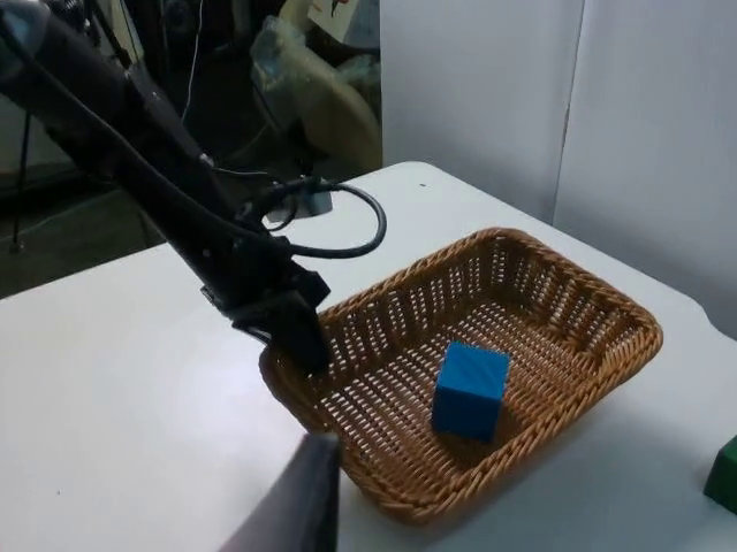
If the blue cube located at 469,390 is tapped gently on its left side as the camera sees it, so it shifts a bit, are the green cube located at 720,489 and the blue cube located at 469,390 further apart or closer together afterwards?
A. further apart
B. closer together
B
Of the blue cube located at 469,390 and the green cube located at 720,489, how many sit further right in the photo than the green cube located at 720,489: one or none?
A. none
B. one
A
